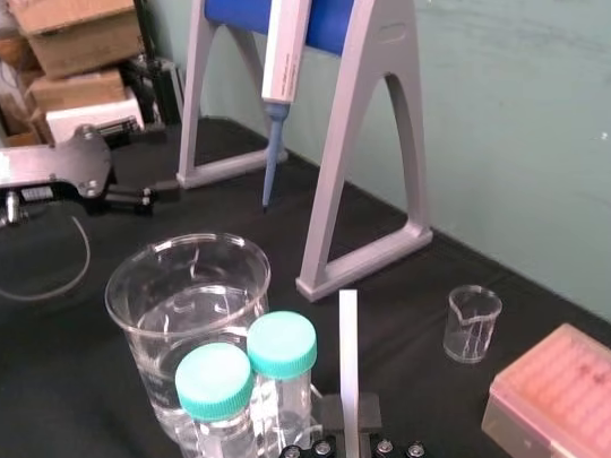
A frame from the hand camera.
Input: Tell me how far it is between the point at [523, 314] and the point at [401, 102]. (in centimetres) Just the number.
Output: 21.6
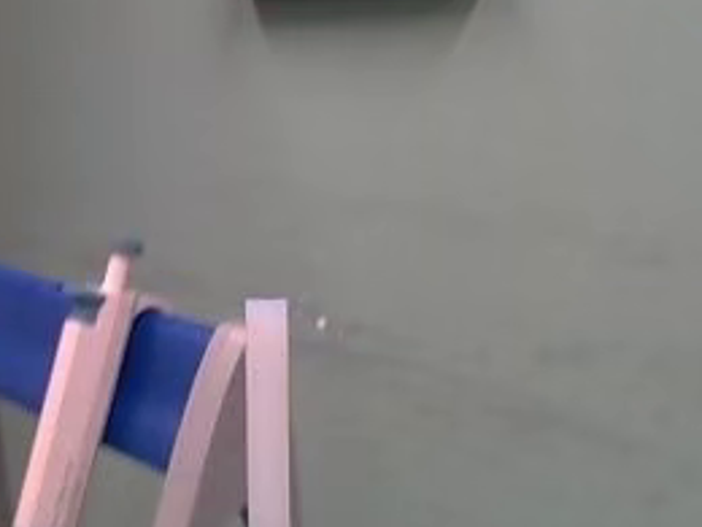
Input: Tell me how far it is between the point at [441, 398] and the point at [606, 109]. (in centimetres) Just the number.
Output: 25.5
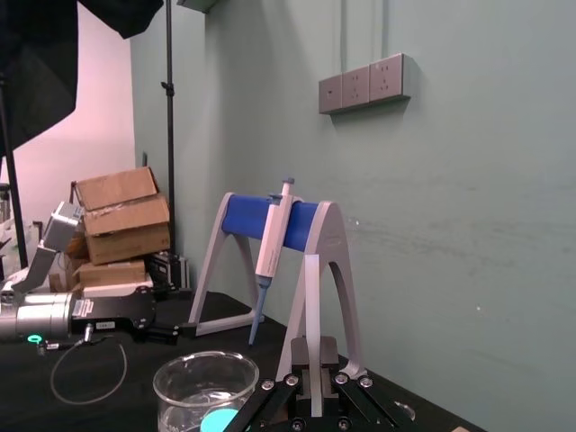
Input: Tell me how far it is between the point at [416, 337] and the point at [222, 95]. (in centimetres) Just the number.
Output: 113.0
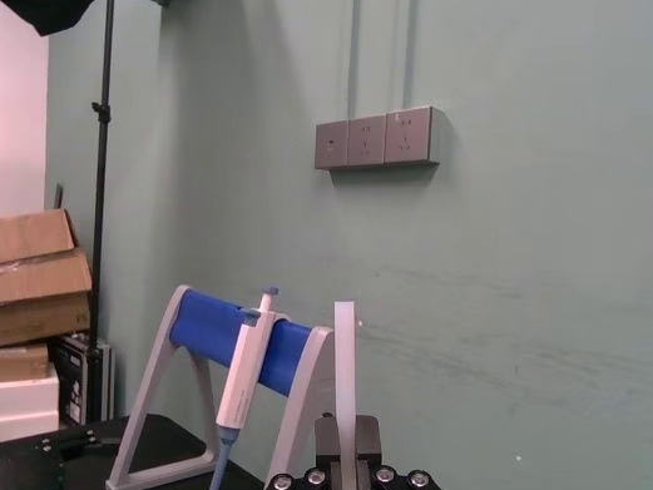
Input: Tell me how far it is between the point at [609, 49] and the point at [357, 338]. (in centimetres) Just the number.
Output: 59.2
